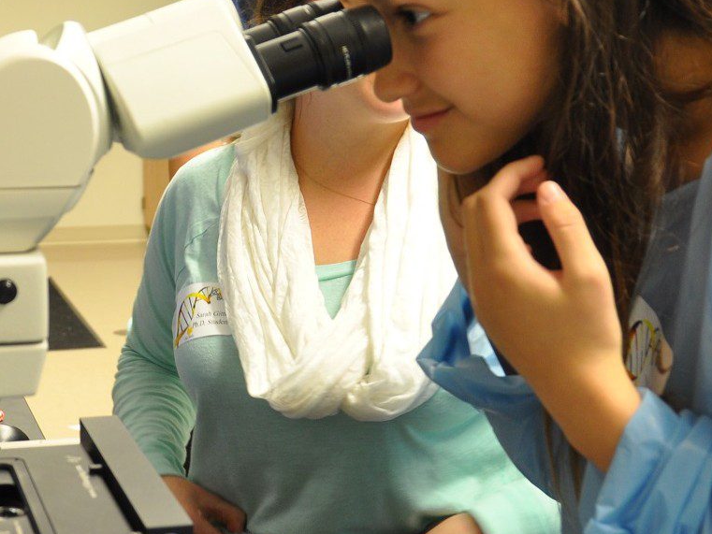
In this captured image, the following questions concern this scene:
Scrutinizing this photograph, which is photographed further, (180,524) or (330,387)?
(330,387)

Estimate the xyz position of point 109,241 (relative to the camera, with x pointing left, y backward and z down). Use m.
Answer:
(1.38, -7.44, -0.14)

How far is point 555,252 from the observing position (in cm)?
112

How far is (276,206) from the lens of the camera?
150cm

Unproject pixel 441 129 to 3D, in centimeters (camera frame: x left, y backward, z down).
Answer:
(-6, -102, -11)

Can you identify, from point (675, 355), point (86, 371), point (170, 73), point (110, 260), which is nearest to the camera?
point (170, 73)

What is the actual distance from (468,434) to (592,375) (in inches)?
22.2

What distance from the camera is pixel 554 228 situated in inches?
35.6

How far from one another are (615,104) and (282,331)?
1.72 feet

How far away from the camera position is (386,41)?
90 centimetres

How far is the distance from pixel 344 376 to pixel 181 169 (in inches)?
16.8

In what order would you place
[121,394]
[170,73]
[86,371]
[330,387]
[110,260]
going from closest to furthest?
[170,73], [330,387], [121,394], [86,371], [110,260]

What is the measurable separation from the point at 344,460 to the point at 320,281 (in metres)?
0.21

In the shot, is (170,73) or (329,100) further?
(329,100)

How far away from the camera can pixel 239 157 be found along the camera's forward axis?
157 cm

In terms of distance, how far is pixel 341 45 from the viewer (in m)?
0.87

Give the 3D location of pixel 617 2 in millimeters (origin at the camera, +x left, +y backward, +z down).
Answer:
(-194, -991, -196)

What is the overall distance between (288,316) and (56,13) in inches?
240

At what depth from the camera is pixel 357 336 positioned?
137 cm

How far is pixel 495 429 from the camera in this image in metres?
1.17

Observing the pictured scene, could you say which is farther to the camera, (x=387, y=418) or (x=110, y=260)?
(x=110, y=260)

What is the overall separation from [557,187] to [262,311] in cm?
57

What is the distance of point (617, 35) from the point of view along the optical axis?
98 cm
